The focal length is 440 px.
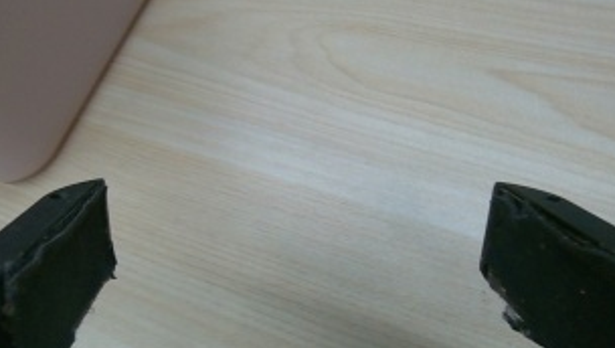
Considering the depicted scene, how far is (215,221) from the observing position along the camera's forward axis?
15.7cm

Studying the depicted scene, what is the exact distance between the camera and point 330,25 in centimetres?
19.4

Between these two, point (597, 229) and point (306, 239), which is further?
point (306, 239)

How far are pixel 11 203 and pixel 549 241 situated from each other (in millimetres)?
182

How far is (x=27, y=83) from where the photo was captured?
148mm

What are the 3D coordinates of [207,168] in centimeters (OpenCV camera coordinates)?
(-3.9, -0.2, 16.7)

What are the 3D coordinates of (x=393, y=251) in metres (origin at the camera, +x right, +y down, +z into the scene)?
(0.028, 0.026, 0.150)

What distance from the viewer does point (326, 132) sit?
0.560ft

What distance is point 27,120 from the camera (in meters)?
0.153

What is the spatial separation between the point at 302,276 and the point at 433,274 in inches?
1.66

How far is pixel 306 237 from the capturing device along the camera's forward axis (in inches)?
6.04

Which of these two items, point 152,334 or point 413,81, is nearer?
point 152,334

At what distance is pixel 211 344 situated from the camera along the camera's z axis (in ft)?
0.458

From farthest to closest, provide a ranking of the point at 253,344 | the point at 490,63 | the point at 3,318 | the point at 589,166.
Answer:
1. the point at 490,63
2. the point at 589,166
3. the point at 253,344
4. the point at 3,318

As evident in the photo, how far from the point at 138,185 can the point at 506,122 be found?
0.458 feet

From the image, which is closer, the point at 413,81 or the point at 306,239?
the point at 306,239

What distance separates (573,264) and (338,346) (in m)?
0.082

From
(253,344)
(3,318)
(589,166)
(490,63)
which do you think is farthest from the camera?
(490,63)

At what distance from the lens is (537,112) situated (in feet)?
0.555

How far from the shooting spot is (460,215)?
154 millimetres

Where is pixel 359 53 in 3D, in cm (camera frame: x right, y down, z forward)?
(2.1, -5.0, 18.6)

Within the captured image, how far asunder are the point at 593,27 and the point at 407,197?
4.10 inches

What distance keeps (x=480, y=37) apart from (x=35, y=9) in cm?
16.9
